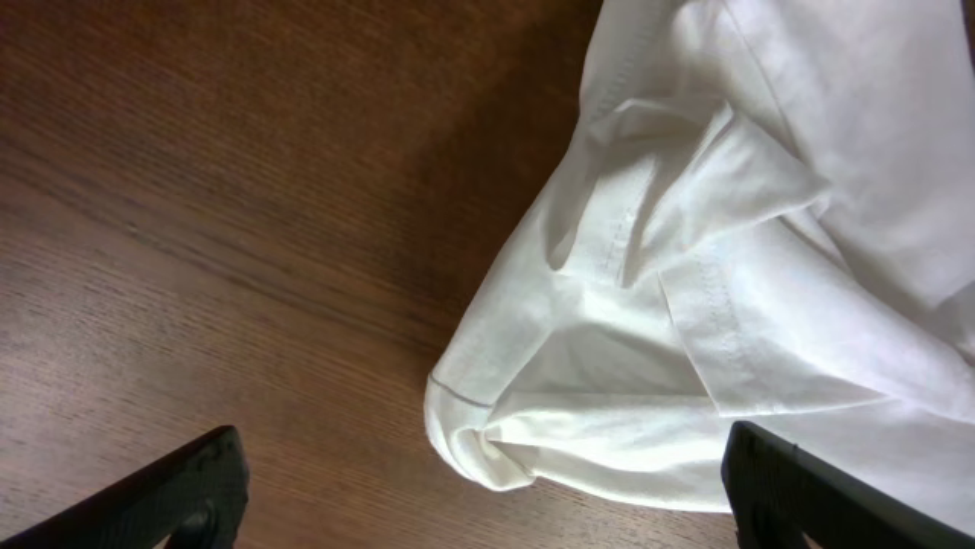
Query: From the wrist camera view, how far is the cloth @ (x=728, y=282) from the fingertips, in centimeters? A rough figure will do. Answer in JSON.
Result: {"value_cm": 11}
